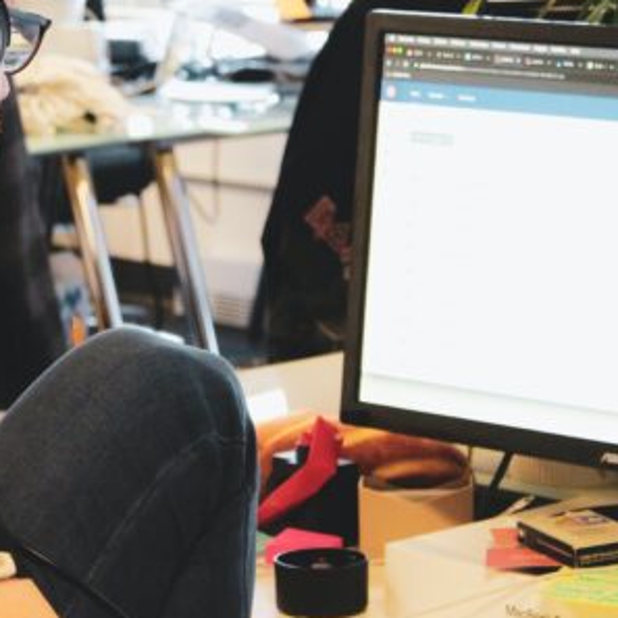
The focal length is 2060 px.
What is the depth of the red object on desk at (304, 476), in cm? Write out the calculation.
Edges: (333, 421), (266, 528)
Real size ≈ 10.1 cm
Apparent size = sqrt((333 - 266)^2 + (528 - 421)^2) = 126 px
Depth = focal length * real size / apparent size = 2060 * 10.1 / 126 = 165.1 cm
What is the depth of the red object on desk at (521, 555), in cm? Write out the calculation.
Edges: (484, 559), (561, 565)
Real size ≈ 5.8 cm
Apparent size = sqrt((561 - 484)^2 + (565 - 559)^2) = 77 px
Depth = focal length * real size / apparent size = 2060 * 5.8 / 77 = 155.2 cm
